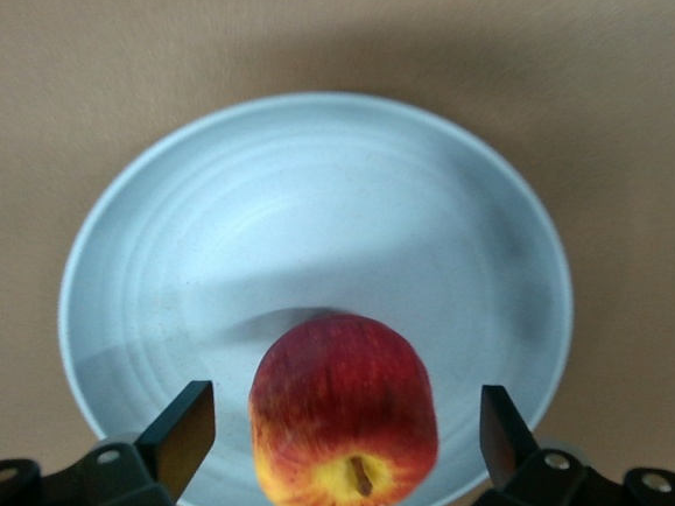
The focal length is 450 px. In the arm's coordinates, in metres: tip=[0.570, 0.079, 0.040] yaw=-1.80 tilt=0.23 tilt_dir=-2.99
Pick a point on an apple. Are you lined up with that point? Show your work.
Apple: pixel (343, 413)
Going straight down, the gripper lands at: (348, 411)
Offset right in the picture: about -0.002 m
Offset up in the picture: about 0.013 m
Picture right, in the arm's axes = (cos(yaw), sin(yaw)) = (cos(-1.80), sin(-1.80)) = (-0.227, -0.974)
Picture up, in the arm's axes = (-sin(yaw), cos(yaw)) = (0.974, -0.227)
Move = offset right * picture right + offset up * picture up = -0.002 * (-0.227, -0.974) + 0.013 * (0.974, -0.227) = (0.013, -0.001) m
New position = tip + move = (0.570, 0.079) + (0.013, -0.001) = (0.583, 0.078) m
Length of the move = sqrt(0.013^2 + (-0.001)^2) = 0.013 m
Lined up (within 0.02 m)? 0.013 < 0.02, so yes
